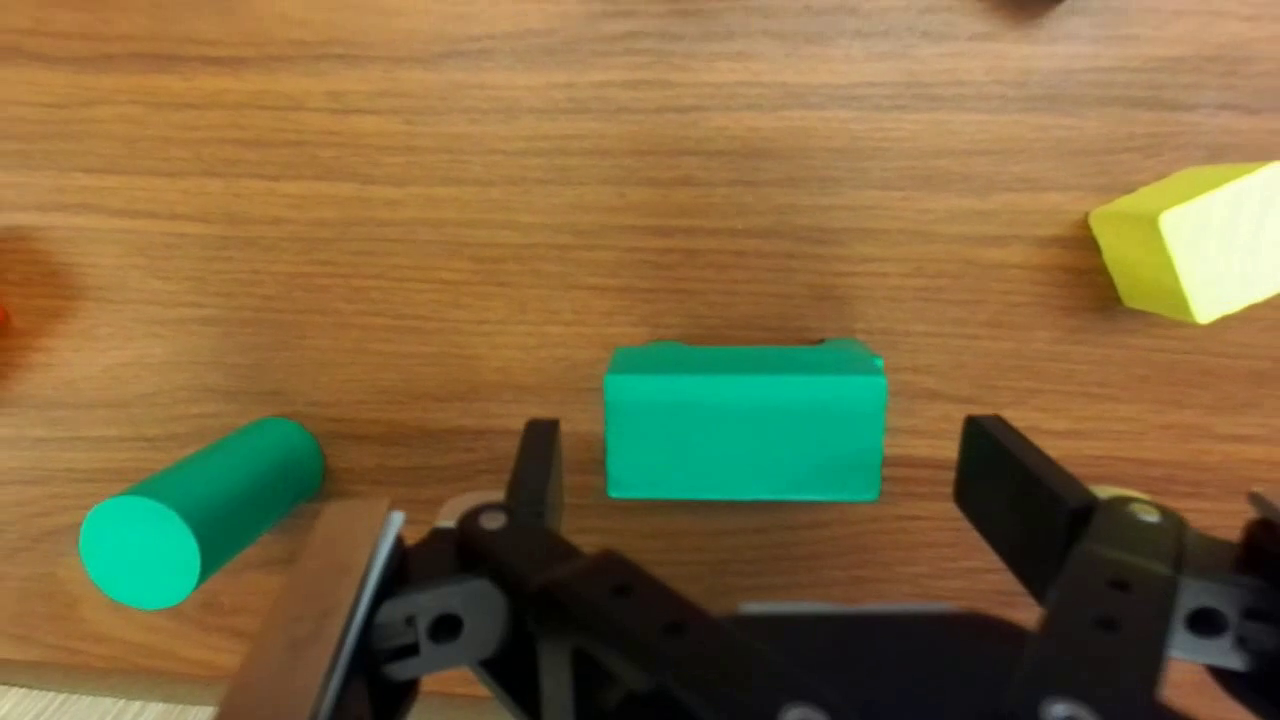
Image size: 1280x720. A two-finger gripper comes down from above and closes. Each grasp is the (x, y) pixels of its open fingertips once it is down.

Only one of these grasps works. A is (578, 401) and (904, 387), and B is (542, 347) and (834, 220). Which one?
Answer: A

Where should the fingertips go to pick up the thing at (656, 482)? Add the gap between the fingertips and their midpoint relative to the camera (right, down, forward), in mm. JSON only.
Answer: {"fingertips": [[724, 266], [745, 528]], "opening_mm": 74, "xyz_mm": [26, 11, 200]}

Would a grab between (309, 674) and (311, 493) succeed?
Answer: No

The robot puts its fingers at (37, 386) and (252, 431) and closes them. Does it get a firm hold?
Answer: No

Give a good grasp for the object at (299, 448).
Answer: [[158, 427], [274, 578]]

